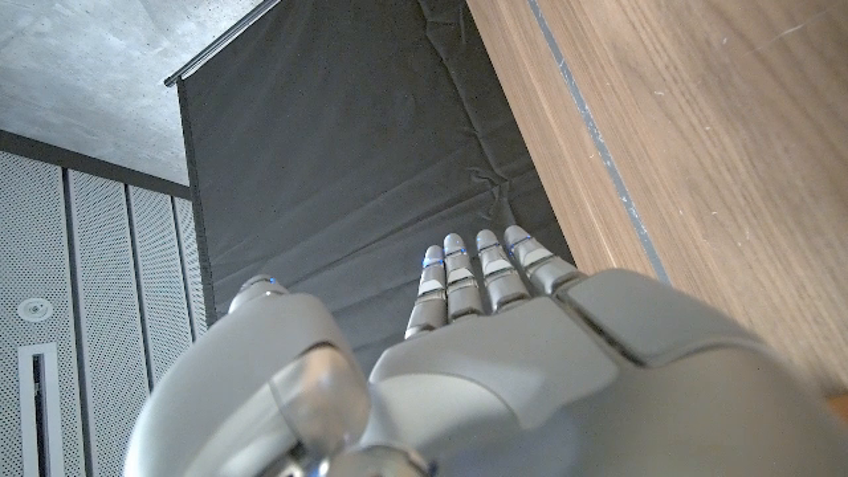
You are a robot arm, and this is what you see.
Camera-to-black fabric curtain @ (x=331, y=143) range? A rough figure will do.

~73 centimeters.

